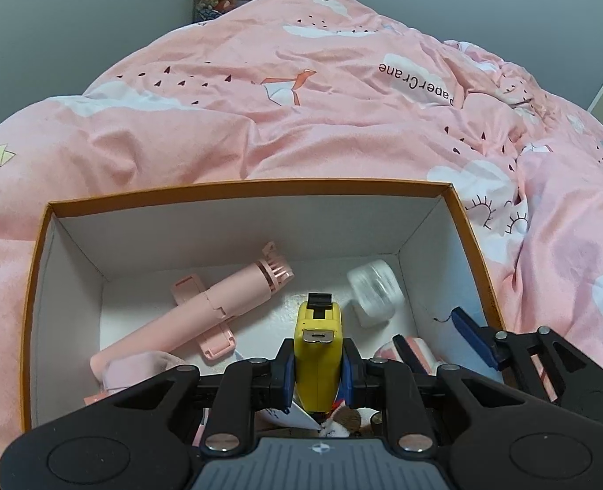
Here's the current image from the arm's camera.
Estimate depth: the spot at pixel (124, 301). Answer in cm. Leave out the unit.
26.4
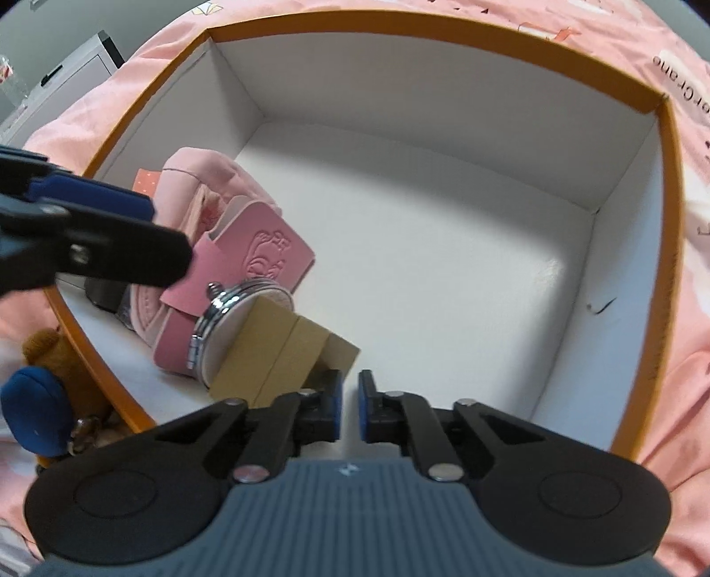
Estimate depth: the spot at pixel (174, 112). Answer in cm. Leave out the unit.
20.1
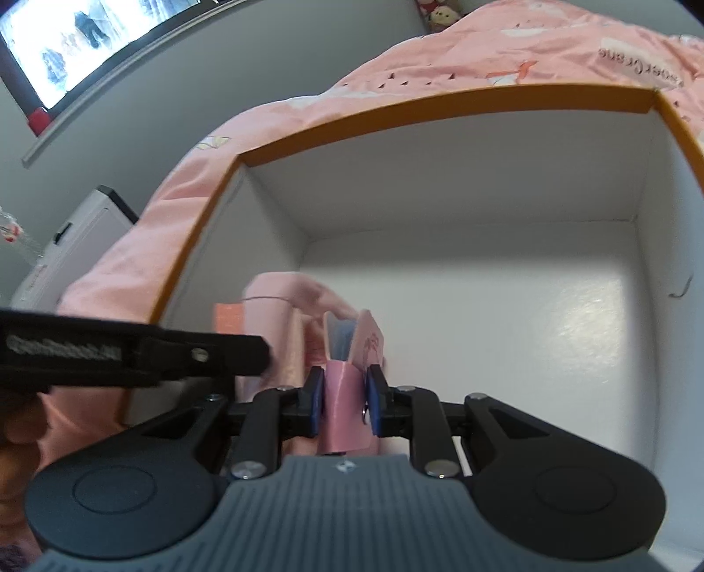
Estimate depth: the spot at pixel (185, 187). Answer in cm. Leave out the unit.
30.9
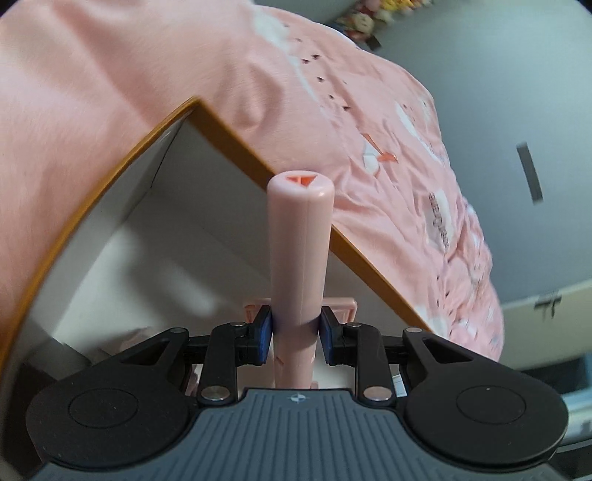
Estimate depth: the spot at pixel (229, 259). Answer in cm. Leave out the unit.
22.6
